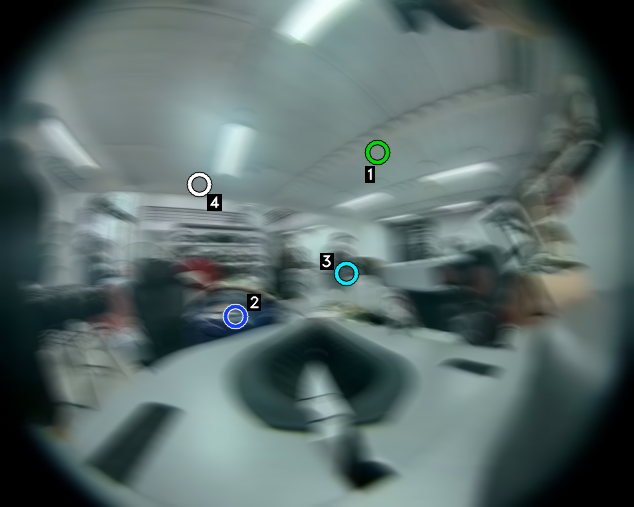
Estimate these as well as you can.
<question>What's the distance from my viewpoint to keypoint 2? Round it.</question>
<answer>1 foot.</answer>
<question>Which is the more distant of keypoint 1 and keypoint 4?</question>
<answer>Keypoint 4.</answer>
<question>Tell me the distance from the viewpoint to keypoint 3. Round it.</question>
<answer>10 feet.</answer>
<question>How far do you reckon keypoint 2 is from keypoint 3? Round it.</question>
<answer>10 feet.</answer>
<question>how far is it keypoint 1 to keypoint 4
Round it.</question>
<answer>12 feet.</answer>
